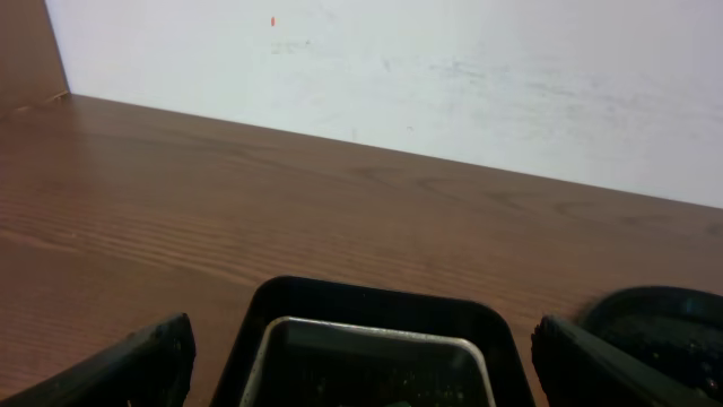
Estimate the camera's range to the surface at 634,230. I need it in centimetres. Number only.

50.4

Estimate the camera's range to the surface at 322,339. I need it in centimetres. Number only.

28.0

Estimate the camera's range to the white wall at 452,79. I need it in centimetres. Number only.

53.8

